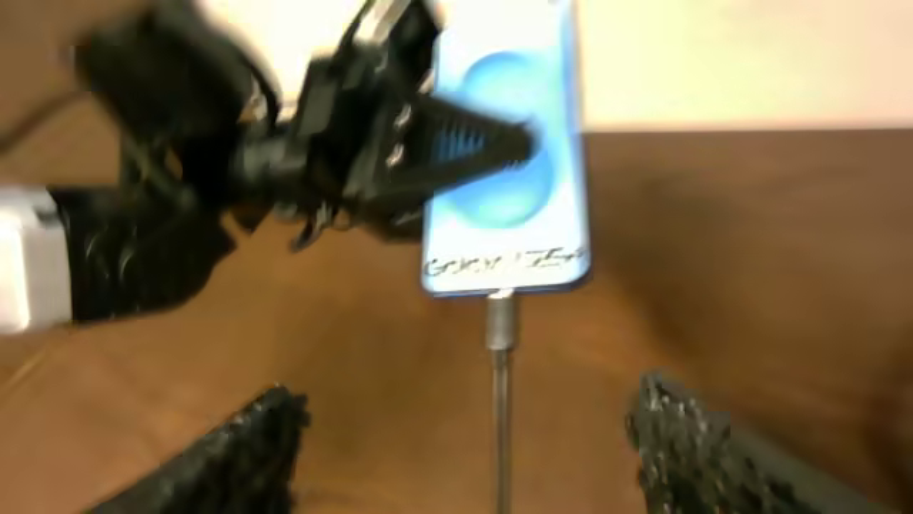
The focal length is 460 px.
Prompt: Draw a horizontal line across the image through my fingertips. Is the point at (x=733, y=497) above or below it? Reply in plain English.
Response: The point at (x=733, y=497) appears below the fingertips in the image.

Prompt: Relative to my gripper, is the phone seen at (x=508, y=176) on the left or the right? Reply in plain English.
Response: Aligning the TCP with the phone seen at (x=508, y=176) requires a shift to the right.

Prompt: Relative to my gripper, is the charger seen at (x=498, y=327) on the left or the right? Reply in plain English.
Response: Aligning the TCP with the charger seen at (x=498, y=327) requires a shift to the right.

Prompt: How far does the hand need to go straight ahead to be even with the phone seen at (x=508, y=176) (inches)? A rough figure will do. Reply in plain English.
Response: Only counting the approach direction, the phone seen at (x=508, y=176) is forward of the fingertip plane by 6 in.

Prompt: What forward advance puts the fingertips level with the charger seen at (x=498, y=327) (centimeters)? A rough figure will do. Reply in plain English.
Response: The forward distance from the fingertips along the gripper's pointing direction to the charger seen at (x=498, y=327) is 10 cm.

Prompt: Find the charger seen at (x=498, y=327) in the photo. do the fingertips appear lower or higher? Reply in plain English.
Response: The fingertips are lower in the photo.

